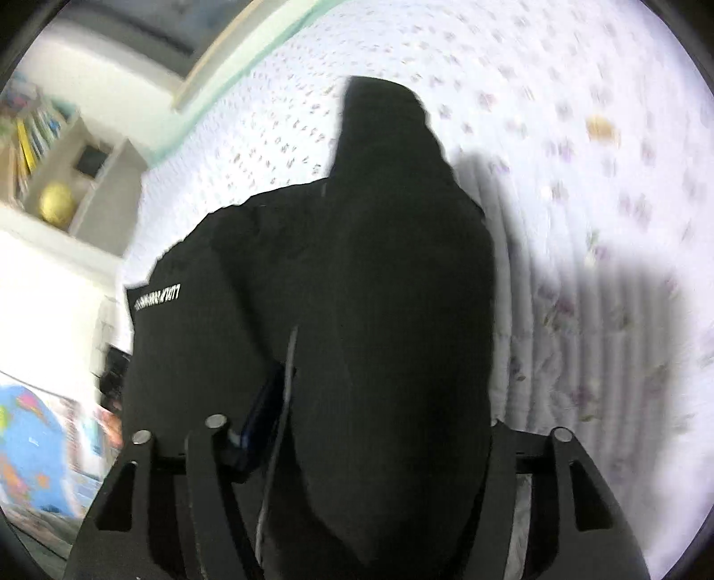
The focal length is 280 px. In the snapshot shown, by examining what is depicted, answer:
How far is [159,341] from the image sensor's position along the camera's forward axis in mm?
130

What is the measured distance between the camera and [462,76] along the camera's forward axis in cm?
21.6

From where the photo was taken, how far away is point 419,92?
25.3cm

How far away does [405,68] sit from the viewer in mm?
280

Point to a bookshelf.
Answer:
(67, 169)

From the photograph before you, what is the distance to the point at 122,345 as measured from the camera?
54.2 cm

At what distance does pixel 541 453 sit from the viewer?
5.6cm

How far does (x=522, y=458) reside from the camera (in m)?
0.057

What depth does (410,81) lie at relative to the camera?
267 mm
